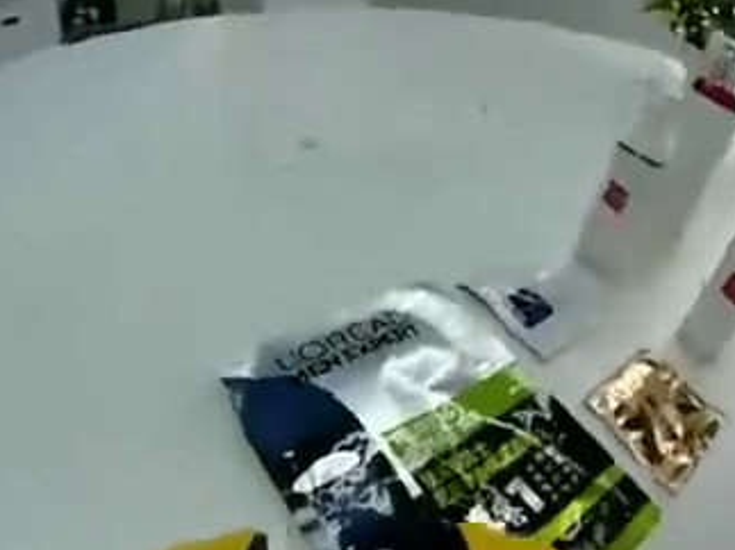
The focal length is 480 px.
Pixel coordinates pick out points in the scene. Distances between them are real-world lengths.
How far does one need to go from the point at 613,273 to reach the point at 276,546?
21.3 centimetres

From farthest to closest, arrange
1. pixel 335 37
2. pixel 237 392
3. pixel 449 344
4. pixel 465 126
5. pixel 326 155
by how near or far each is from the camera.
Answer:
pixel 335 37
pixel 465 126
pixel 326 155
pixel 449 344
pixel 237 392

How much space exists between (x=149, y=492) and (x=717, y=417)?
229 mm

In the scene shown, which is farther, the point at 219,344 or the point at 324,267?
the point at 324,267

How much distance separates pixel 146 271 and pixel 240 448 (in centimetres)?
9.6

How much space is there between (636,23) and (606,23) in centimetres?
17.3

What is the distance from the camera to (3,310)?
0.549ft

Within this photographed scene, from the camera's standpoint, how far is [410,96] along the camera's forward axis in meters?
0.40

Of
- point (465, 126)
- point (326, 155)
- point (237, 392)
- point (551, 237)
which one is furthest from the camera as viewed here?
point (465, 126)

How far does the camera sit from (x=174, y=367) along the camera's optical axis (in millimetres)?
159

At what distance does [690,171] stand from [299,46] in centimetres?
43.5

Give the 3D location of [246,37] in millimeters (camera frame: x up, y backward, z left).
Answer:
(297, -533, 144)

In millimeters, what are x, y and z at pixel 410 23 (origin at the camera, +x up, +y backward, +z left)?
(403, -697, -72)

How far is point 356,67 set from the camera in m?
0.45

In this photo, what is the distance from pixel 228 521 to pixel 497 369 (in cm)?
11.0

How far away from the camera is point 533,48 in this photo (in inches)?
27.53

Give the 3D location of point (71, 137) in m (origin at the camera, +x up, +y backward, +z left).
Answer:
(0.105, -0.295, 0.213)

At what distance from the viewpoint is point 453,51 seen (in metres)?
0.57

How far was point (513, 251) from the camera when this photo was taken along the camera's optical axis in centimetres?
23.9

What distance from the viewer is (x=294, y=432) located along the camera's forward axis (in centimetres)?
14.3

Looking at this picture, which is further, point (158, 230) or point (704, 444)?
point (158, 230)

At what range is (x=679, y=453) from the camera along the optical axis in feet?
0.50

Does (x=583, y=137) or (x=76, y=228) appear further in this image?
(x=583, y=137)
